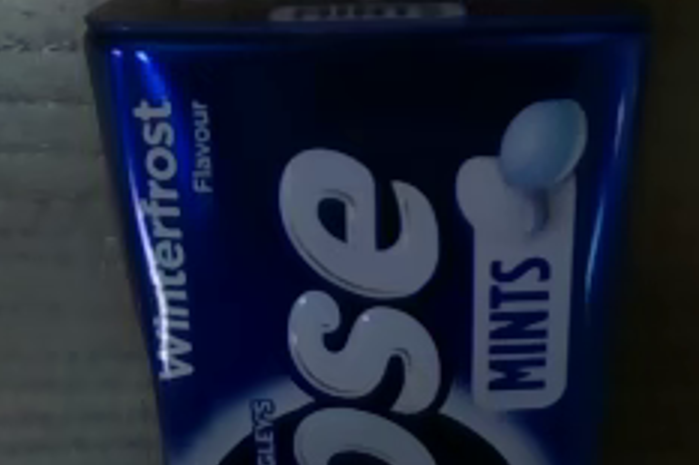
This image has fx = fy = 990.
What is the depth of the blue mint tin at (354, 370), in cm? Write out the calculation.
Actual span ≈ 3.3 cm
Opposite edges: (154, 370), (604, 370)
Span in the image = 604 - 154 = 450 px
Depth = focal length * actual span / span in the image = 990 * 3.3 / 450 = 7.3 cm
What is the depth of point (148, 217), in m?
0.067
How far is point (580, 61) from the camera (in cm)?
6.4
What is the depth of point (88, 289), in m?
0.096
